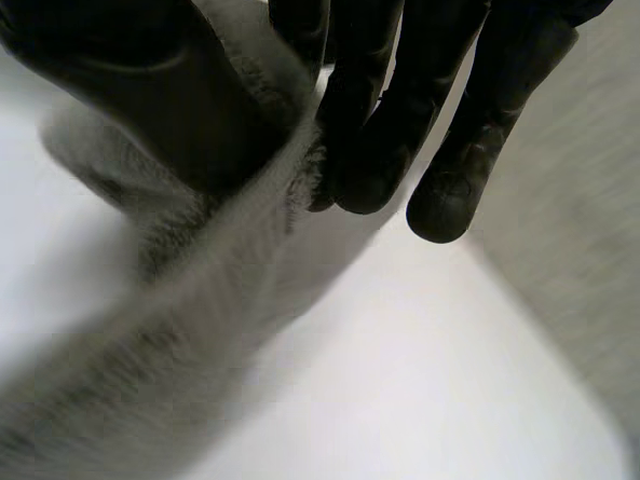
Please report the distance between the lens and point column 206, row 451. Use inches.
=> Around 8.6 inches.
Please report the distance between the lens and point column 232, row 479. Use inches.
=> Around 8.6 inches.
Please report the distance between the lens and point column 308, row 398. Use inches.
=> Around 11.2 inches.
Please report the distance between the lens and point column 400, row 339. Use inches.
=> Around 15.8 inches.
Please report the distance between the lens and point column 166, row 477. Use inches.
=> Around 7.8 inches.
